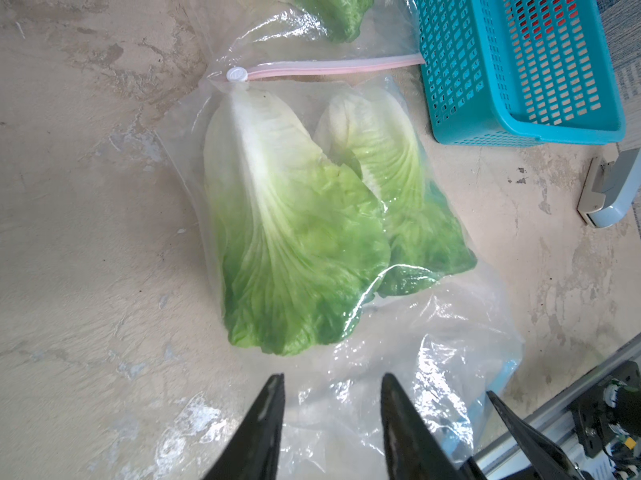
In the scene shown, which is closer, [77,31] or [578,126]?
[77,31]

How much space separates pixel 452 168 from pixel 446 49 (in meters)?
0.13

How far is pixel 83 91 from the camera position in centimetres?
20.9

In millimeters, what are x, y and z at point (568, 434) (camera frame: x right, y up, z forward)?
(349, -256, 367)

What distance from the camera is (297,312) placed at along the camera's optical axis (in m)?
0.16

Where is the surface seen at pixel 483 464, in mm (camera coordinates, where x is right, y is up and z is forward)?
(189, -243, 308)

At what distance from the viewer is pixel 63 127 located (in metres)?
0.20

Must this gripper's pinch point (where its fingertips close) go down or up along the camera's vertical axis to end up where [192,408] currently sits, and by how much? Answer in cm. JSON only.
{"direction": "down", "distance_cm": 7.2}

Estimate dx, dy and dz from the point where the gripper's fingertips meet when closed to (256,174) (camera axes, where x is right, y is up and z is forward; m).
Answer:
(-0.042, 0.084, 0.063)

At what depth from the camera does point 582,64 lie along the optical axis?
0.34m

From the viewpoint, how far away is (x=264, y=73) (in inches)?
8.60

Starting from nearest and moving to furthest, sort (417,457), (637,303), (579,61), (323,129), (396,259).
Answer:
(417,457), (396,259), (323,129), (579,61), (637,303)

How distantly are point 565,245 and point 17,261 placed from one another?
641 mm

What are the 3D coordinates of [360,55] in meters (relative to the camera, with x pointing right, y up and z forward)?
(0.046, 0.198, 0.300)

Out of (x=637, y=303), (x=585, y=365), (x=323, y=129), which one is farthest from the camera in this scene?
(x=637, y=303)

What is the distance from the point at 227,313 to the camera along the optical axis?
0.561 feet

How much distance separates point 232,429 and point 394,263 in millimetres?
178

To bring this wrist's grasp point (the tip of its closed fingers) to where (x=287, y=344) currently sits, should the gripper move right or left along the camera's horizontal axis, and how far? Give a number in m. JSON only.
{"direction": "left", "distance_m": 0.024}

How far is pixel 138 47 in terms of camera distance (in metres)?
0.23

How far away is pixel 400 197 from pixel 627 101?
74.3cm

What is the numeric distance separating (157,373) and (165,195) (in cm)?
12.6

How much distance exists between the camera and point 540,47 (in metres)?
0.38

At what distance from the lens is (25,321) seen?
0.19m

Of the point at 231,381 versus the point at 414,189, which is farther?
the point at 231,381

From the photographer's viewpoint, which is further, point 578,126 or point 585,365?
point 585,365

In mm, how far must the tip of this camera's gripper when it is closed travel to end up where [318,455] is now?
192

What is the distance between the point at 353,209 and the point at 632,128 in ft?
2.56
